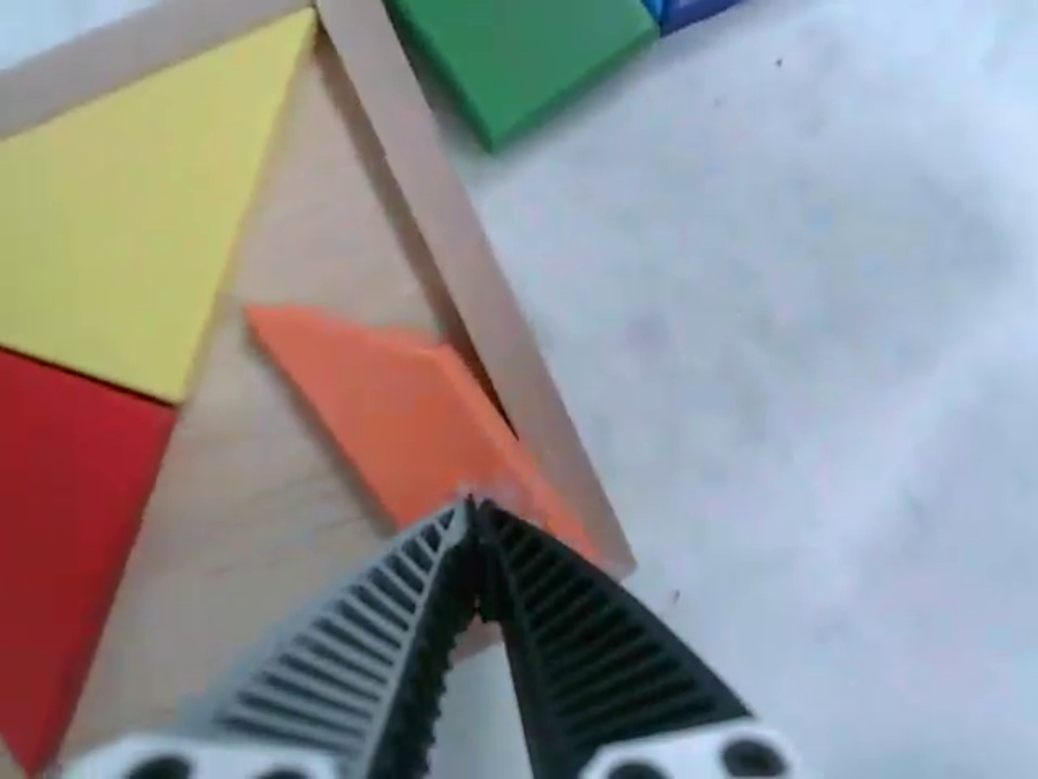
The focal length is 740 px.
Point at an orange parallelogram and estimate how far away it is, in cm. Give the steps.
Position in the image: (396, 422)
Endpoints: (360, 480), (482, 388)
Size in the image = sqrt((482 - 360)**2 + (480 - 388)**2) = 153 px
Actual size ~ 2.7 cm
Depth = focal length * actual size / size in the image = 740 * 2.7 / 153 = 13.1 cm
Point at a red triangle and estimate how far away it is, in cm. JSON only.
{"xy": [65, 536], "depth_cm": 12.1}
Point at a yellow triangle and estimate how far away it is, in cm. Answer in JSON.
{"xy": [146, 211], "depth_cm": 11.7}
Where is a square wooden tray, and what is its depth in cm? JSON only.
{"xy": [454, 245], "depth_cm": 12.5}
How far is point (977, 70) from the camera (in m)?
0.126
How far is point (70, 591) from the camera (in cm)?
12.3
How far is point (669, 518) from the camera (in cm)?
13.8
